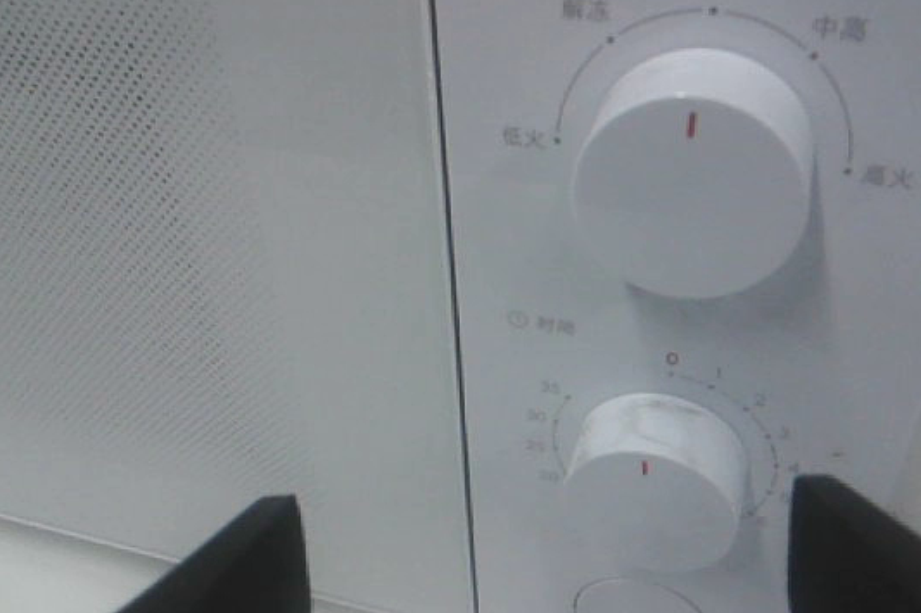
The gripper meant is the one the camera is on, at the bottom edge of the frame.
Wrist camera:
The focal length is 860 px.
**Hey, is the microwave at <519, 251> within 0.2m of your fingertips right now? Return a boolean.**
True

